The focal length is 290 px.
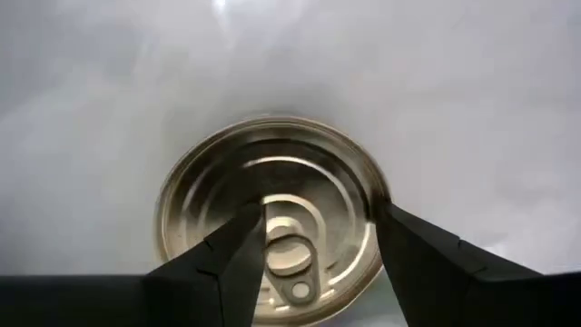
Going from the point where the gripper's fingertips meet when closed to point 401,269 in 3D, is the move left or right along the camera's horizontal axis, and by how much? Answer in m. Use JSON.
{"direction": "right", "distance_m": 0.021}

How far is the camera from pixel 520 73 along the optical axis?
5.43 inches

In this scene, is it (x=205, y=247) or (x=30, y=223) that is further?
(x=30, y=223)

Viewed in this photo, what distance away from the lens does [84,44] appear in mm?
114

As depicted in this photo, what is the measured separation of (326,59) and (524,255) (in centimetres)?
16.1

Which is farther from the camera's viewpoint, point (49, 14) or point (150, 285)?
point (49, 14)

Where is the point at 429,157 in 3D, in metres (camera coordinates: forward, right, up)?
(0.146, 0.068, 0.004)

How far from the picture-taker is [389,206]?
99 millimetres

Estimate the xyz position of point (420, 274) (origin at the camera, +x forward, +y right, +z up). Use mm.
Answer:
(75, 33, -28)

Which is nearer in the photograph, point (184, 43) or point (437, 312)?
point (437, 312)

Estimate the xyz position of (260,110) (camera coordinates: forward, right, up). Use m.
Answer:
(0.129, -0.014, 0.025)

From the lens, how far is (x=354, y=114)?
13.5 centimetres

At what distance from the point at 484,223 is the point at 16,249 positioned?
0.23 metres

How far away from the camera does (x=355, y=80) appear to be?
13.1 cm

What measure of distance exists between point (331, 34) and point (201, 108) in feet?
0.21

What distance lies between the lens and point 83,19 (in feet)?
0.37

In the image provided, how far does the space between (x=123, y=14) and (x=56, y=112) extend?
0.05 m

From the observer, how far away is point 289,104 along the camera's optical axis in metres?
0.13

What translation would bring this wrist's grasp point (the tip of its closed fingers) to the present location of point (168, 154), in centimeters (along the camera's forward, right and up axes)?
(1.9, -6.5, 2.4)

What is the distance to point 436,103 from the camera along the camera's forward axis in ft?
0.45

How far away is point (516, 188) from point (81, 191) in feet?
0.71

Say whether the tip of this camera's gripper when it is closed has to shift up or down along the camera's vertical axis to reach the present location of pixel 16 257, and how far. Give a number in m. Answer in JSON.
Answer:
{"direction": "down", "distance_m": 0.023}

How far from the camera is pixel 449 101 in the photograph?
139mm

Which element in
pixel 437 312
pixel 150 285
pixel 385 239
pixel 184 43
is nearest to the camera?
pixel 150 285

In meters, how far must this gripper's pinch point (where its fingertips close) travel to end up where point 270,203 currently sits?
0.02

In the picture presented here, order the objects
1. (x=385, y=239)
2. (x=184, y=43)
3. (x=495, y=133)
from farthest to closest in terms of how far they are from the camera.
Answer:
1. (x=495, y=133)
2. (x=184, y=43)
3. (x=385, y=239)
